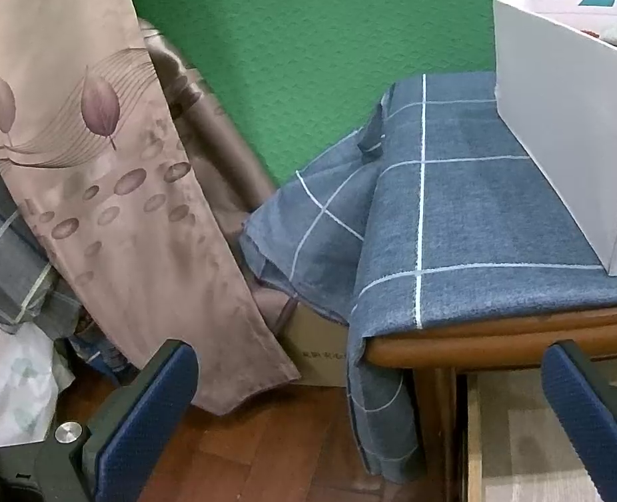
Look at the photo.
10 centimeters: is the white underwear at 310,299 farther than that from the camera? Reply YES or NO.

No white underwear visible.

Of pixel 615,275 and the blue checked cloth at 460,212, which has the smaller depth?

pixel 615,275

